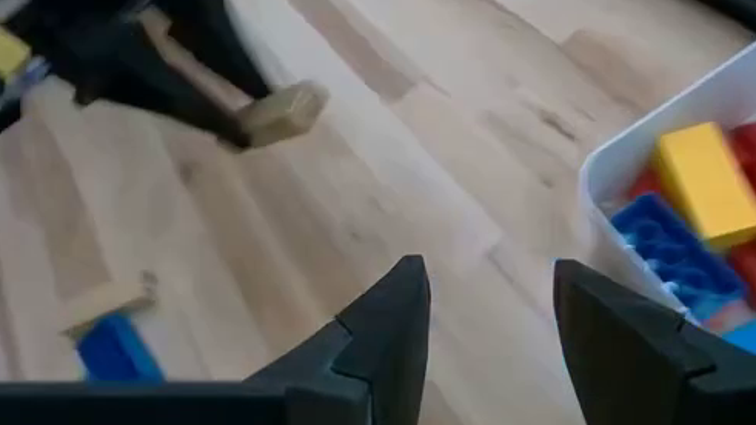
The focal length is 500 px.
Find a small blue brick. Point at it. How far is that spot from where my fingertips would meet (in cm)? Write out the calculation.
Where the fingertips would meet: at (493, 277), depth ~ 10.9 cm
Small blue brick: at (687, 265), depth ~ 24.3 cm
Ahead = object depth - fingertip depth = 24.3 - 10.9 = 13.4 cm
Right of the fingertips ~ 10.8 cm
Down from the fingertips ~ 1.7 cm
Distance = sqrt(ahead**2 + right**2 + down**2) = sqrt(13.4**2 + 10.8**2 + 1.7**2) = 17.3 cm
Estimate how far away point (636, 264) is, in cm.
22.6
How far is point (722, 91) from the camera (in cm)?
27.2
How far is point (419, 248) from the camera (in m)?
0.345
